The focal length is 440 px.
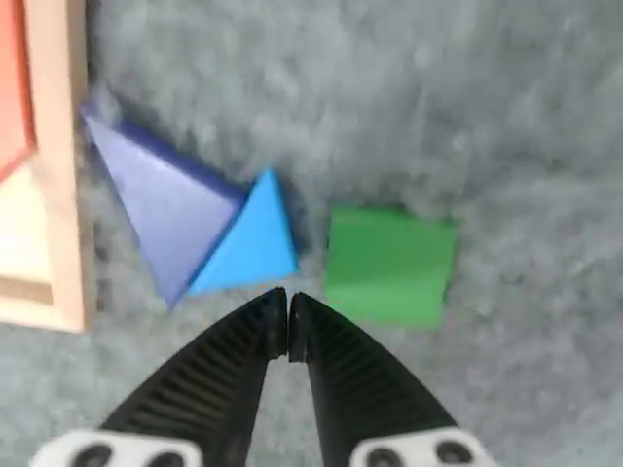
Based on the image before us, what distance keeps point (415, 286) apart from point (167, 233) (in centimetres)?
7.6

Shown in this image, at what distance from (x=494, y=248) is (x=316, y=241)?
0.06m

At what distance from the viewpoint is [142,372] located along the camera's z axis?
0.559 ft

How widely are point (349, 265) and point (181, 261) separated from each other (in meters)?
0.05

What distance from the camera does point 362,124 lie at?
0.12 m

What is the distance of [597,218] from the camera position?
13.1 cm

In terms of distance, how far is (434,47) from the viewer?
113 mm

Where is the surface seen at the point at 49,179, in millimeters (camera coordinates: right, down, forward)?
(-73, -14, 126)

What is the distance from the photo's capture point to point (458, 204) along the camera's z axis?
0.433 feet

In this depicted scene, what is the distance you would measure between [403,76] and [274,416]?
0.14m

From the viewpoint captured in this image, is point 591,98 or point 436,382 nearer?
point 591,98

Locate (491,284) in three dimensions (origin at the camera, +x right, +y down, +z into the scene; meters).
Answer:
(0.060, 0.019, 0.144)

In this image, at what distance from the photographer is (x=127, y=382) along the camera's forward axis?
173 mm

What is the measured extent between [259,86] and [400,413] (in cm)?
8.7

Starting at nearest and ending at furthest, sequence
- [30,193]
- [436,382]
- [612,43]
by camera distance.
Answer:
[612,43], [30,193], [436,382]

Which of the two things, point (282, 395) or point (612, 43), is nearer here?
point (612, 43)

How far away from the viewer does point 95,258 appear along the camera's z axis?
0.482 feet

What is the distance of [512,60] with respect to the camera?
11.3cm

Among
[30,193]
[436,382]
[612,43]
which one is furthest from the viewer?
[436,382]

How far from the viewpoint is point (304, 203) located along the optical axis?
0.442 ft

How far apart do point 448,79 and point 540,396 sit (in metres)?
0.12

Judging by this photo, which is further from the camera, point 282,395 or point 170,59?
point 282,395

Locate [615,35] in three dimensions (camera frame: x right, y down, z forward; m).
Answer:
(0.077, -0.048, 0.109)
